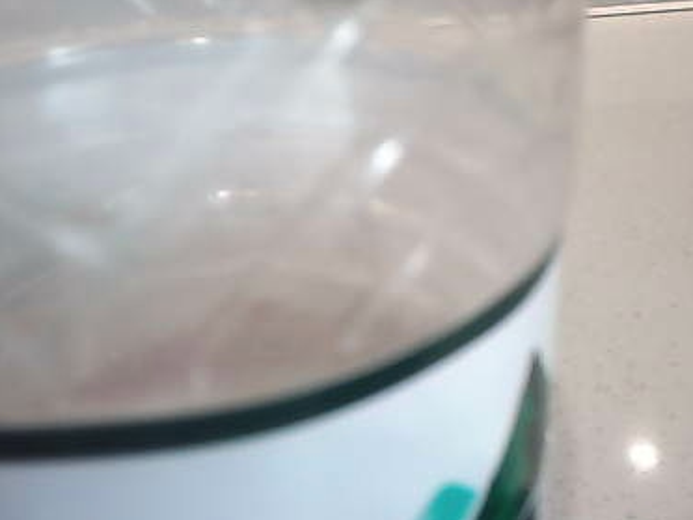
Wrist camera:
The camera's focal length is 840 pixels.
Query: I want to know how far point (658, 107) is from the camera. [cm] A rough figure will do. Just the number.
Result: 36
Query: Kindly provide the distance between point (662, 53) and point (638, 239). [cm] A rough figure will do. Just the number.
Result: 17
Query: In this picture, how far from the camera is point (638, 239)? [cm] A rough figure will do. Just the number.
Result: 28
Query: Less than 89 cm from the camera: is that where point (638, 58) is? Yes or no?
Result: Yes.
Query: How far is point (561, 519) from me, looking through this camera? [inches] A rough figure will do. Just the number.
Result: 8
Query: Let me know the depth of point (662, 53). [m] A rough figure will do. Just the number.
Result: 0.41
